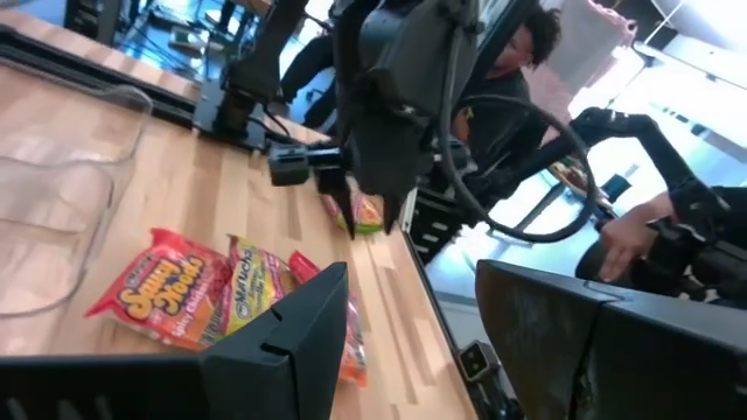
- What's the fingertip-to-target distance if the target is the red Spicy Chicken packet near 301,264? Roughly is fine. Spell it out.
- three hundred sixty-eight millimetres
